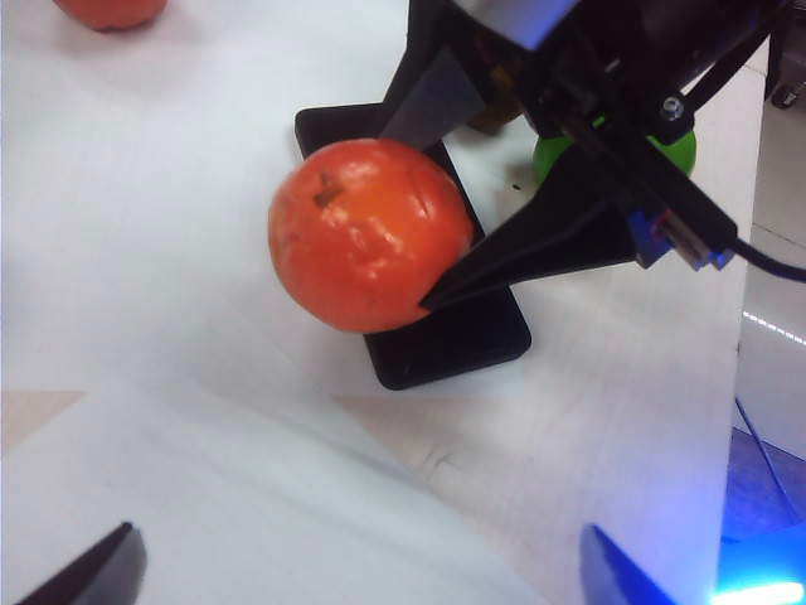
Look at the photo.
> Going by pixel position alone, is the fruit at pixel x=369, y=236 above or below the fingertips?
above
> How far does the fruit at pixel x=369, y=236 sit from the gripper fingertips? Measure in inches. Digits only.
4.5
